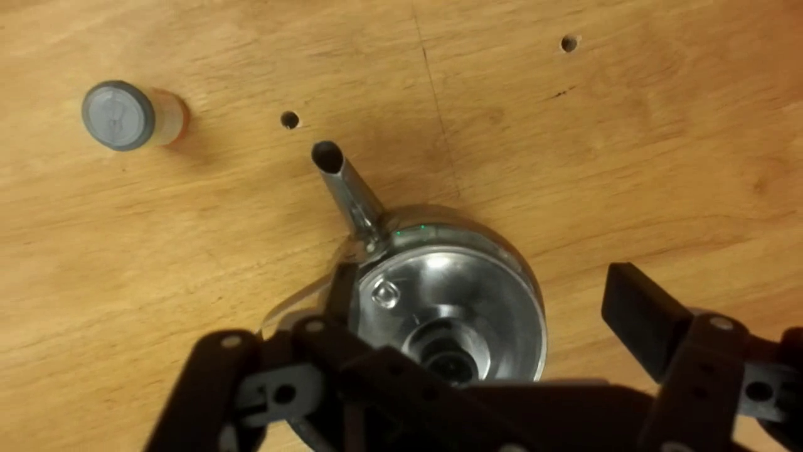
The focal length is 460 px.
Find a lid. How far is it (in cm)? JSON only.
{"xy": [118, 117], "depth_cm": 18.9}
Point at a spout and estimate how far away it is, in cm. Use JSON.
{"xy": [361, 208], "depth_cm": 20.7}
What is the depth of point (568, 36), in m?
0.255
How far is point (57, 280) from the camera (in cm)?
25.5
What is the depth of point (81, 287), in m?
0.257
